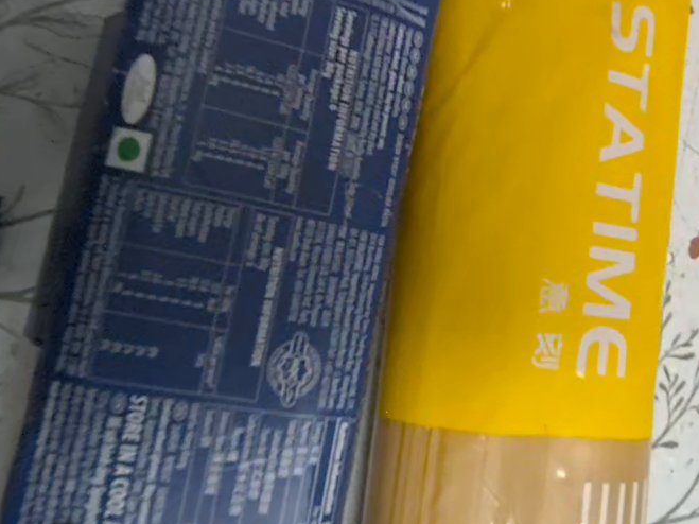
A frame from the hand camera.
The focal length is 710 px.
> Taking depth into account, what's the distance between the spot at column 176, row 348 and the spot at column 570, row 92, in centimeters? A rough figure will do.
11 centimeters
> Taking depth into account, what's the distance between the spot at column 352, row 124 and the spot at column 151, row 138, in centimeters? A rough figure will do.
4 centimeters
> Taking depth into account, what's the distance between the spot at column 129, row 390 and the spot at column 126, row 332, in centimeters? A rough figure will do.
1 centimeter
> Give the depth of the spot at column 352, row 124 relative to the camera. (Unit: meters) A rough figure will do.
0.16 meters
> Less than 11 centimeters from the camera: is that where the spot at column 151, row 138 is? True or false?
false
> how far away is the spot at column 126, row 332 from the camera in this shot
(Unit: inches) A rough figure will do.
6 inches
